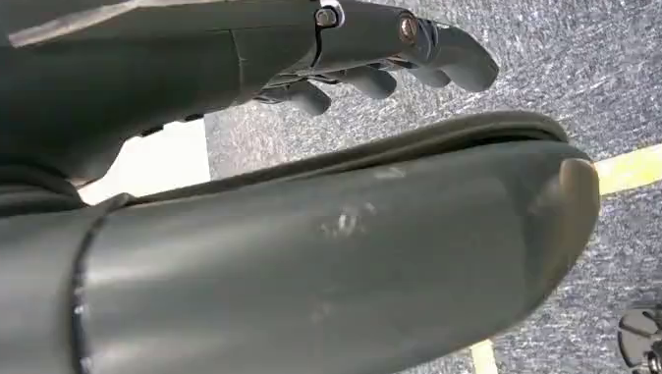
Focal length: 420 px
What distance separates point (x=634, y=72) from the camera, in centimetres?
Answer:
44.4cm.
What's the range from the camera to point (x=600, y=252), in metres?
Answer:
Point (x=600, y=252) sits about 0.481m away.
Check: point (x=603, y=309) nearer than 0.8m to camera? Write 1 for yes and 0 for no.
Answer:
1
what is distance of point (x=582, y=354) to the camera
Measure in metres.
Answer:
It's roughly 0.501m from the lens.
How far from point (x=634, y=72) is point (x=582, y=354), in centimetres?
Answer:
Straight line: 35.0cm.
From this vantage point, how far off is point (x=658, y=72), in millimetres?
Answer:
About 426mm from the camera.
